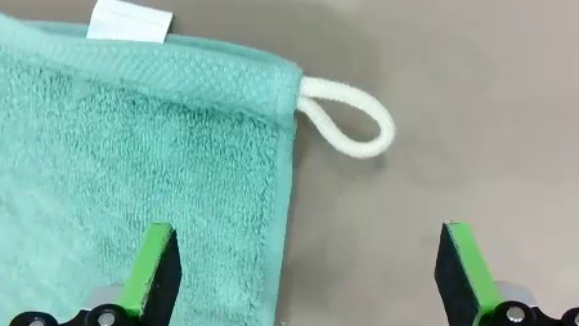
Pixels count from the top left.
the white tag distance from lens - 163mm.
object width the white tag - 13mm.
